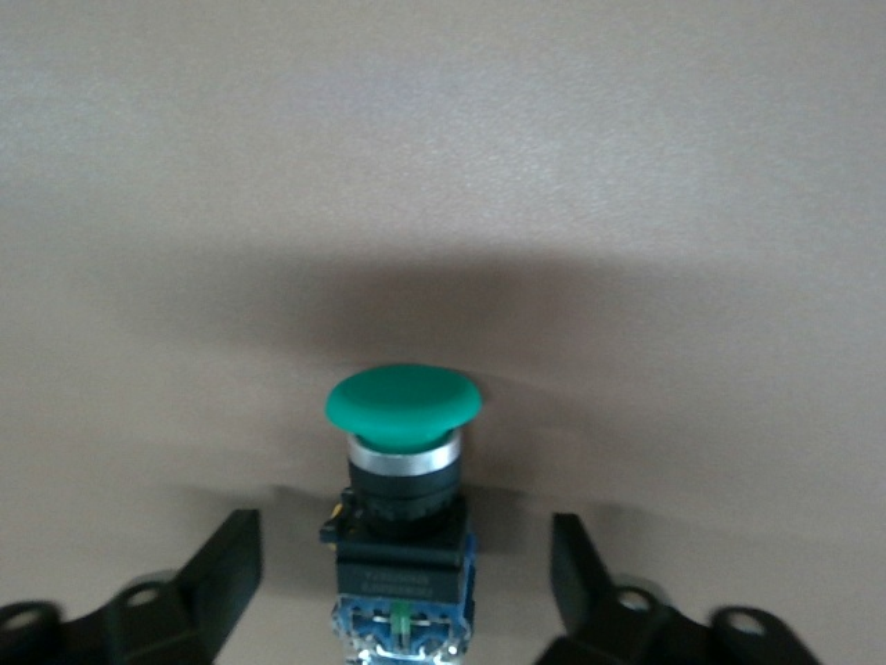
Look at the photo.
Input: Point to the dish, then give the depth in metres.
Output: No dish in view, so I can't say.
